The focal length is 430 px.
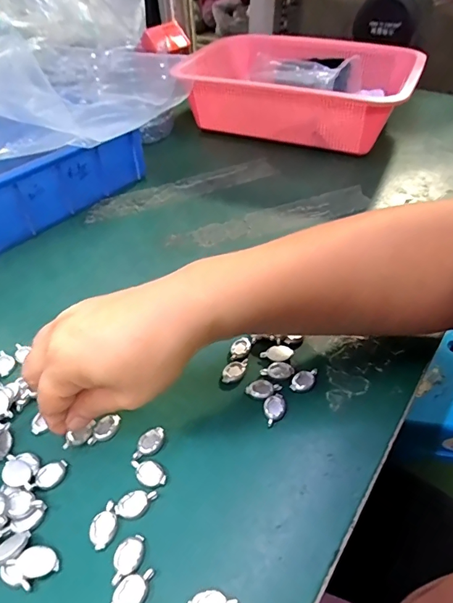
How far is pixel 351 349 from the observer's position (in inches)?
12.35

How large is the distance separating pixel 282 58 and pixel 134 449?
0.60 metres

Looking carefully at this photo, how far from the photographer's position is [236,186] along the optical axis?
1.588 ft

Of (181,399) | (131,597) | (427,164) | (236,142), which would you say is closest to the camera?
(131,597)

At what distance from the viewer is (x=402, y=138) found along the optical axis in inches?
22.29

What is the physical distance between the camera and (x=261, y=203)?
463 mm

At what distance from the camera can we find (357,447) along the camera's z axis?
26.1 cm

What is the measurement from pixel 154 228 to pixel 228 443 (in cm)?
24.3

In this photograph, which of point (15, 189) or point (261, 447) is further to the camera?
point (15, 189)

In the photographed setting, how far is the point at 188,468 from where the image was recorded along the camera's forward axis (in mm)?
252

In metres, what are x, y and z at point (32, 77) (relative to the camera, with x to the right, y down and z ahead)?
(-0.242, -0.279, 0.531)

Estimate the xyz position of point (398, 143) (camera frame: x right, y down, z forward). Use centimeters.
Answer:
(22.4, -20.5, 55.3)

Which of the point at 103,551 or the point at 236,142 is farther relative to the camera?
the point at 236,142

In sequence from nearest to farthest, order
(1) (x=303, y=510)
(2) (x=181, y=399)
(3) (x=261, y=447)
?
(1) (x=303, y=510)
(3) (x=261, y=447)
(2) (x=181, y=399)

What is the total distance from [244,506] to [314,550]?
4.3 cm

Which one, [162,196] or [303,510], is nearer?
[303,510]

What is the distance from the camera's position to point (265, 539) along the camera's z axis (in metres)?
0.23

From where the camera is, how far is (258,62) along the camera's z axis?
65.0 centimetres

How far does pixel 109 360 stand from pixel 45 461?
0.308ft

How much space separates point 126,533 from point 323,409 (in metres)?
0.14

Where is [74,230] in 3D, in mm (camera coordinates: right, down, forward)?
(-155, -73, 435)

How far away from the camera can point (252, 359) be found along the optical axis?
1.019 feet

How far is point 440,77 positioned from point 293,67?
395 millimetres
